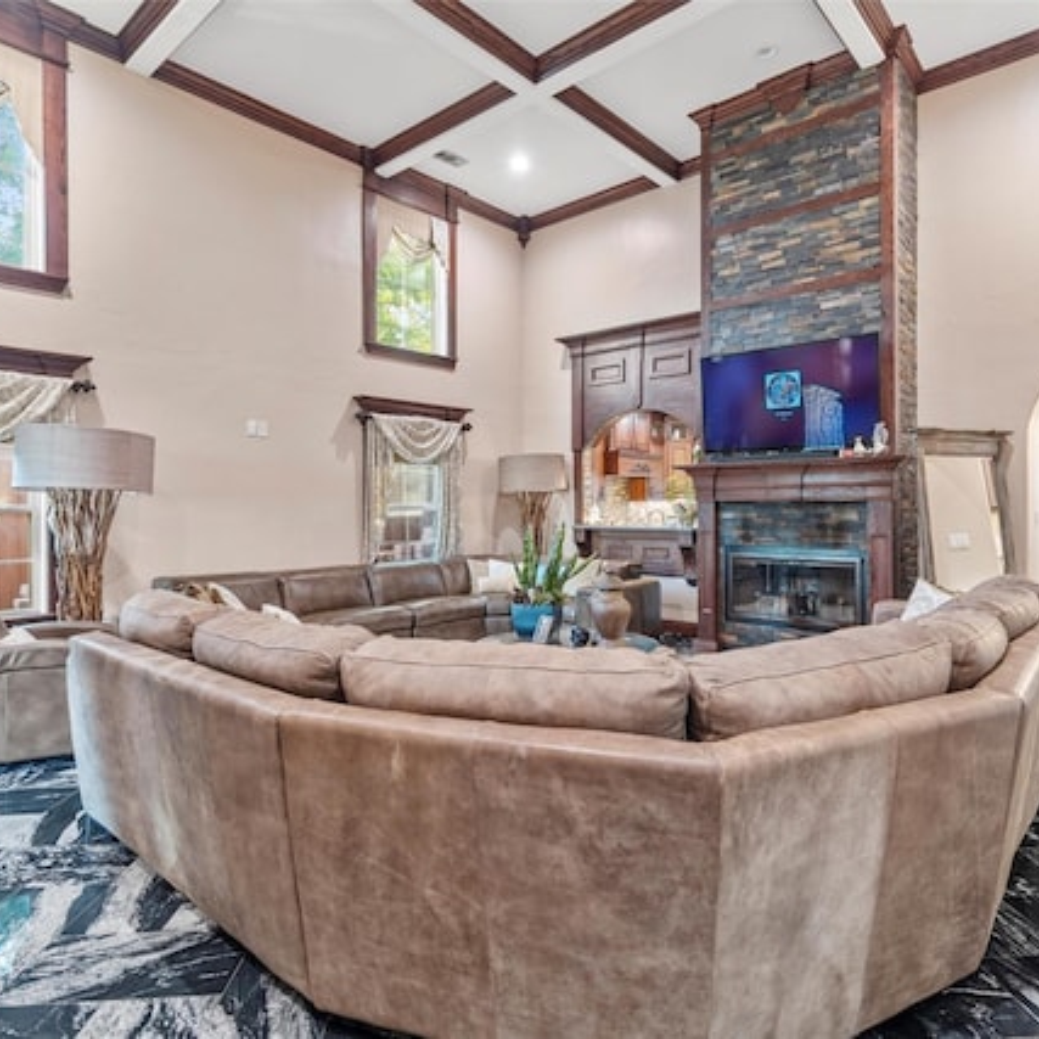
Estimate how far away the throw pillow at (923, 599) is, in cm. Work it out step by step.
Edge pixels: (924, 579), (903, 621)
Actual span ≈ 19.8 cm
Span in the image = √((924 − 903)² + (621 − 579)²) = 47 px
Focal length ≈ 730 px
Distance = focal length × actual span / span in the image = 730 × 19.8 / 47 = 307.5 cm
